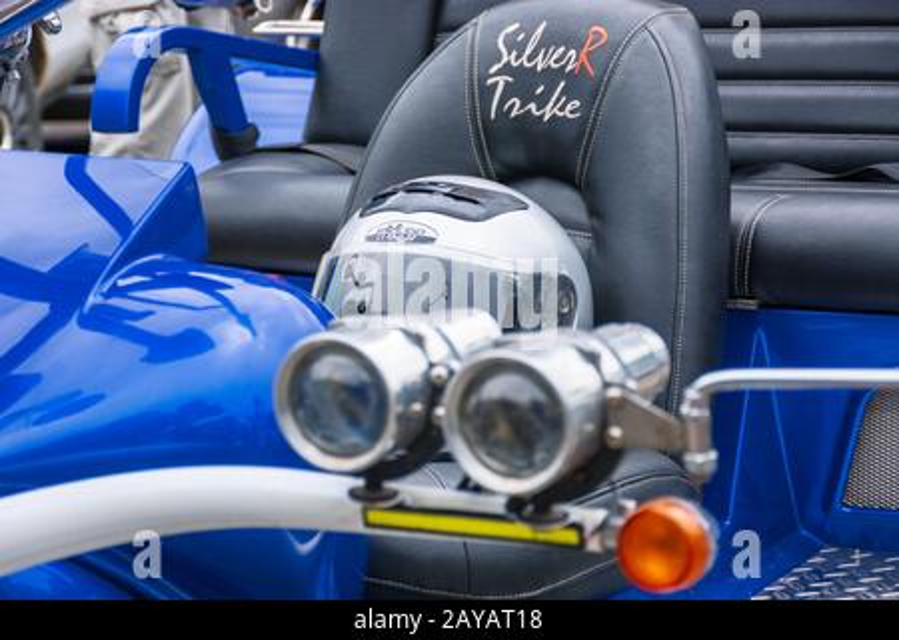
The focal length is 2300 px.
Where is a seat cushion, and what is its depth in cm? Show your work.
Pixel: (510, 559)
Endpoints: (366, 587), (694, 495)
Apparent size = sqrt((694 - 366)^2 + (587 - 495)^2) = 341 px
Actual size ≈ 32.9 cm
Depth = focal length * actual size / apparent size = 2300 * 32.9 / 341 = 221.9 cm
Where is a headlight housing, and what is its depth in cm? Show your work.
Pixel: (370, 387)
Endpoints: (284, 435), (490, 317)
Apparent size = sqrt((490 - 284)^2 + (435 - 317)^2) = 237 px
Actual size ≈ 17.8 cm
Depth = focal length * actual size / apparent size = 2300 * 17.8 / 237 = 172.7 cm
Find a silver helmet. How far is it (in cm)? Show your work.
Pixel: (456, 257)
Endpoints: (332, 247), (586, 269)
Apparent size = sqrt((586 - 332)^2 + (269 - 247)^2) = 255 px
Actual size ≈ 26.8 cm
Depth = focal length * actual size / apparent size = 2300 * 26.8 / 255 = 241.7 cm
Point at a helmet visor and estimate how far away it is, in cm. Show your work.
Pixel: (448, 287)
Endpoints: (316, 279), (576, 297)
Apparent size = sqrt((576 - 316)^2 + (297 - 279)^2) = 261 px
Actual size ≈ 27.2 cm
Depth = focal length * actual size / apparent size = 2300 * 27.2 / 261 = 239.7 cm
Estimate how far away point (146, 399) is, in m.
1.93
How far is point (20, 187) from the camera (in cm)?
219.4
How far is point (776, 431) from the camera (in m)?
2.64
